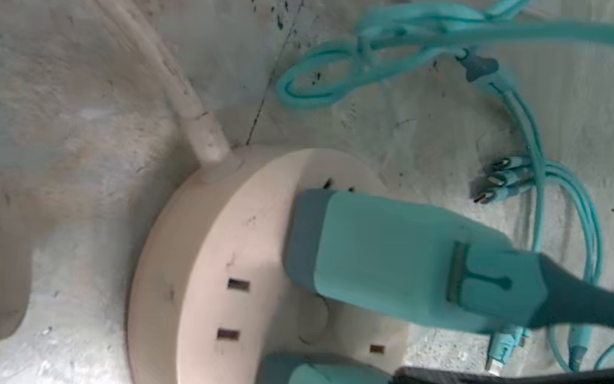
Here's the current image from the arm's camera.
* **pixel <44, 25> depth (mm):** 122
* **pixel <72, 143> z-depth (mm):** 130
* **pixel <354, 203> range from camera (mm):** 140
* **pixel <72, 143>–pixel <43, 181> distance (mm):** 12
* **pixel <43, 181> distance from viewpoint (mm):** 125
